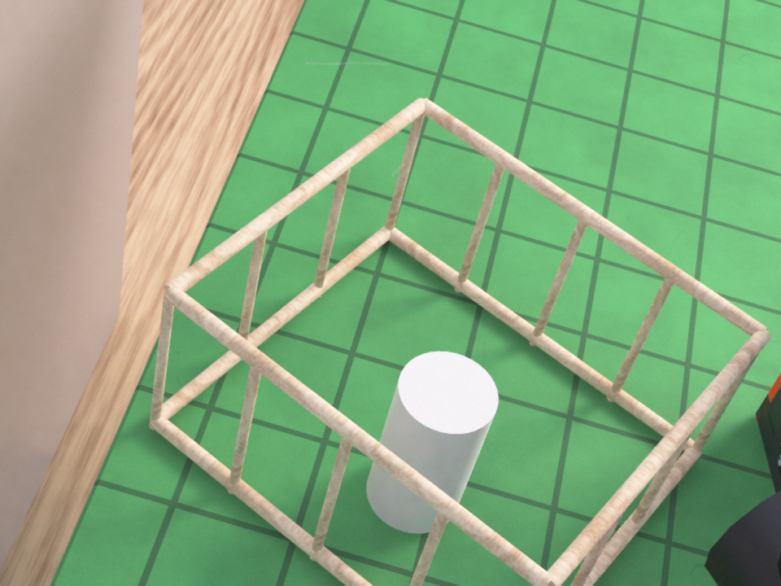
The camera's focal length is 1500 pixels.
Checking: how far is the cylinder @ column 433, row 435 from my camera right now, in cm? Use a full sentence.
By my estimate, the cylinder @ column 433, row 435 is 60 cm from the camera.
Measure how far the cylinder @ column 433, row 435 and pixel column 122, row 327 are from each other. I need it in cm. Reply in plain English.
Straight-line distance, the cylinder @ column 433, row 435 to pixel column 122, row 327: 114 cm.
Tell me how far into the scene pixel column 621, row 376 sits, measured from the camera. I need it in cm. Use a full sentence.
The distance between the lens and pixel column 621, row 376 is 71 cm.
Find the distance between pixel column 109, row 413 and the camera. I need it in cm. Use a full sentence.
Along the camera's viewing axis, pixel column 109, row 413 is 162 cm out.
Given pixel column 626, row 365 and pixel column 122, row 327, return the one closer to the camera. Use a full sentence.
Looking at pixel column 626, row 365 and pixel column 122, row 327, what sits nearer the lens is pixel column 626, row 365.
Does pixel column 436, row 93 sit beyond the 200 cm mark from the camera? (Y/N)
N
